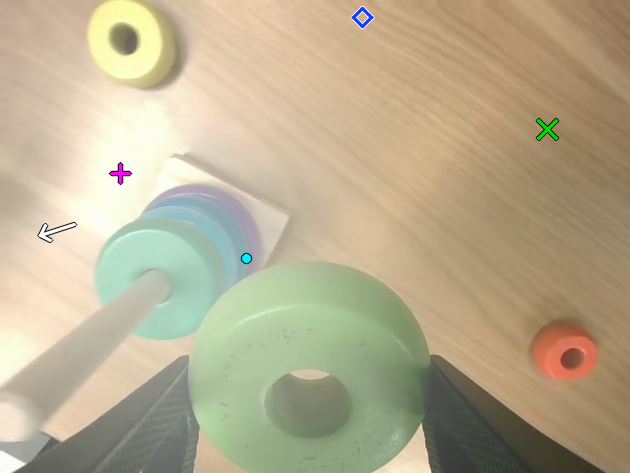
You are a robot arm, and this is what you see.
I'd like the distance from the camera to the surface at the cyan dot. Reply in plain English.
The distance from the camera to the surface at the cyan dot comes out to 0.216 m.
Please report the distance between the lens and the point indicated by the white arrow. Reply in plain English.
The distance between the lens and the point indicated by the white arrow is 0.267 m.
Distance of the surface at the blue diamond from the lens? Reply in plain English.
The z-distance from the camera to the surface at the blue diamond is 0.235 m.
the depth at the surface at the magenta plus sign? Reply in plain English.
From the lens, the surface at the magenta plus sign is about 0.258 m away.
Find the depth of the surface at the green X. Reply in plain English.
Along the camera's viewing axis, the surface at the green X is 0.251 m out.
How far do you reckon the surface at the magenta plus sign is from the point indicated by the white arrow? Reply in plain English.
Measured point to point, the surface at the magenta plus sign and the point indicated by the white arrow are 0.075 m apart.
